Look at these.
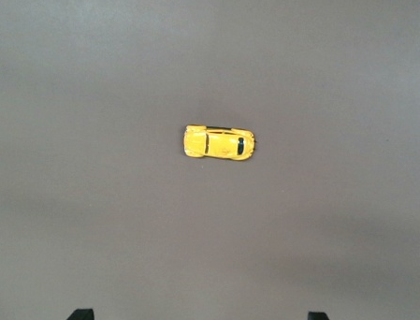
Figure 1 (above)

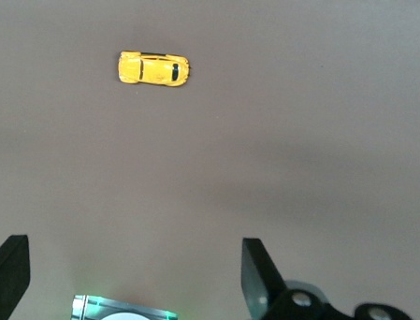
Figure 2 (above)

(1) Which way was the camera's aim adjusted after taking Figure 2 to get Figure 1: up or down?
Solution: Up
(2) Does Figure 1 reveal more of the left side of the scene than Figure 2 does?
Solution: Yes
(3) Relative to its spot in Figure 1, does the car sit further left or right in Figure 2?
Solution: Left
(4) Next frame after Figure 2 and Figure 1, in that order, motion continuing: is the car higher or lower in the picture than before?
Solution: Lower
